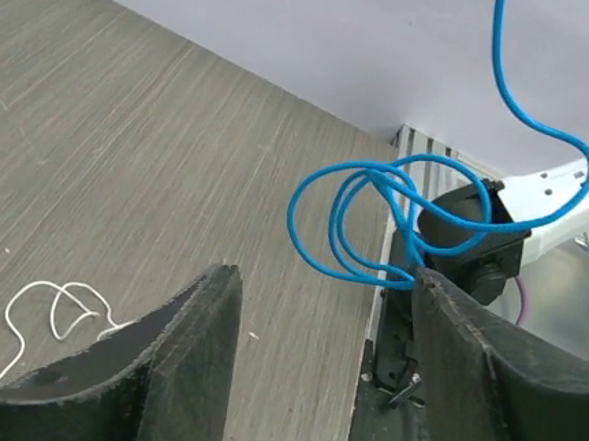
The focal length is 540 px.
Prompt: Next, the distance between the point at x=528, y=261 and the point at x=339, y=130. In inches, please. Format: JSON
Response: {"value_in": 12.6}

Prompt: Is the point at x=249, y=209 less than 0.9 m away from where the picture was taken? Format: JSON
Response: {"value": true}

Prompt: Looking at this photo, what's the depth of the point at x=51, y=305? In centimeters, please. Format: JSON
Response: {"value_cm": 39.3}

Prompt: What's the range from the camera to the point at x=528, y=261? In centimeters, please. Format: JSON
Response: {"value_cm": 43.0}

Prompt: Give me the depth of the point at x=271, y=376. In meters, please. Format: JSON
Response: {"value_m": 0.422}

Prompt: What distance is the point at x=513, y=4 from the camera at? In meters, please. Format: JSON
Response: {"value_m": 0.610}

